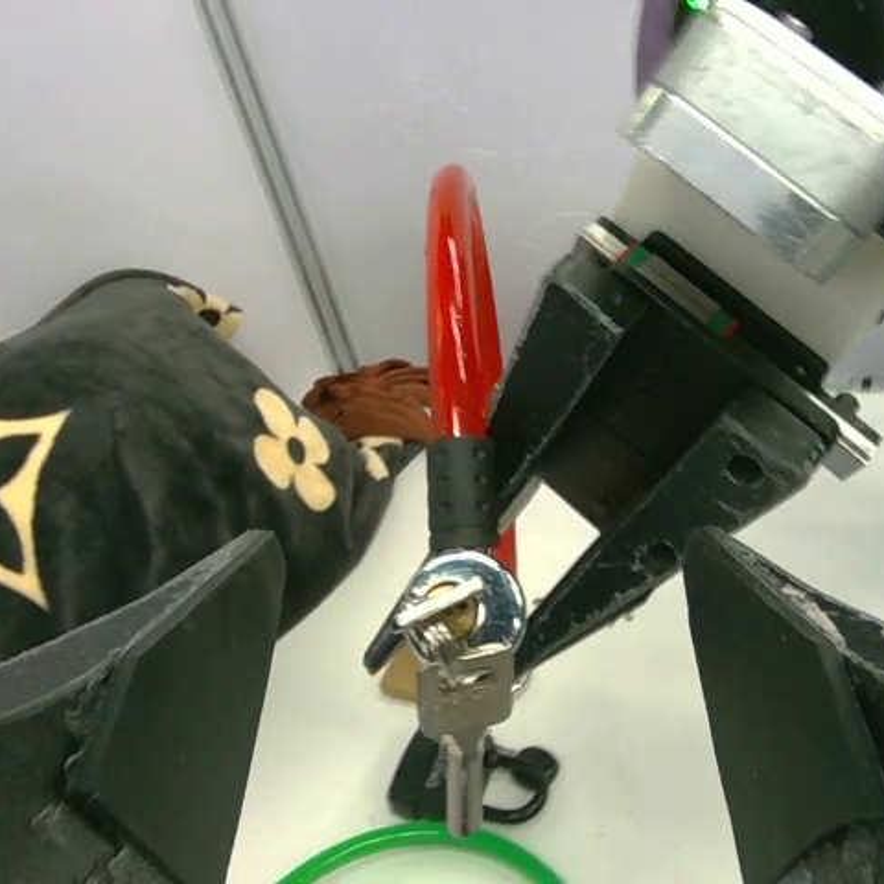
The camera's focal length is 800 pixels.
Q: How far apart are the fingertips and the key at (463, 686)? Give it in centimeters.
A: about 2.6 cm
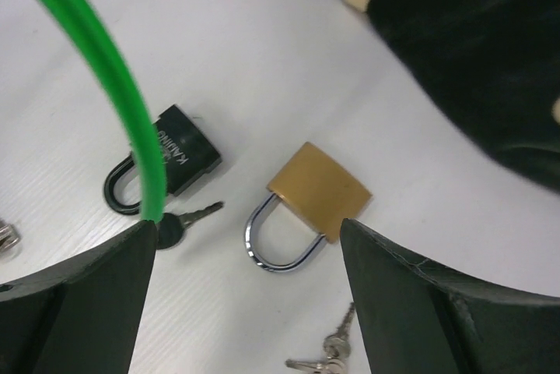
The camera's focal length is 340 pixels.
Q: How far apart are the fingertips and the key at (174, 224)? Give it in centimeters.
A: about 12.0 cm
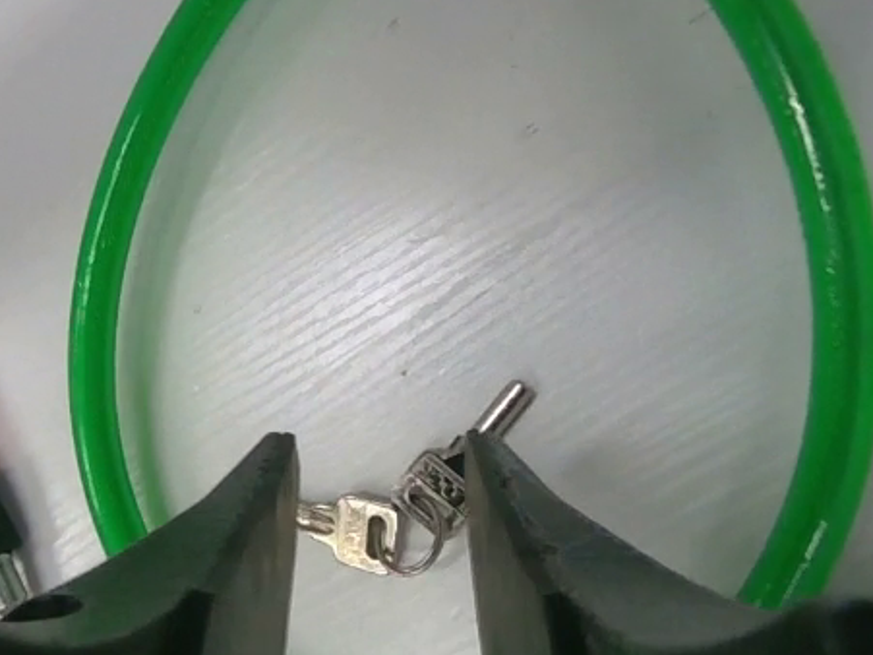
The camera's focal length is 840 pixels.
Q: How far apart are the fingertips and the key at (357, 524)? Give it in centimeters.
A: about 5.8 cm
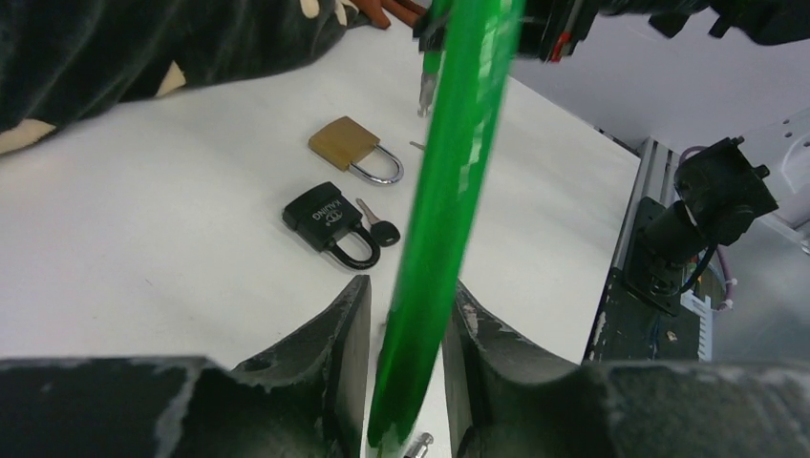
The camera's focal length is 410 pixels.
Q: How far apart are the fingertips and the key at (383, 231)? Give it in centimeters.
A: about 25.1 cm
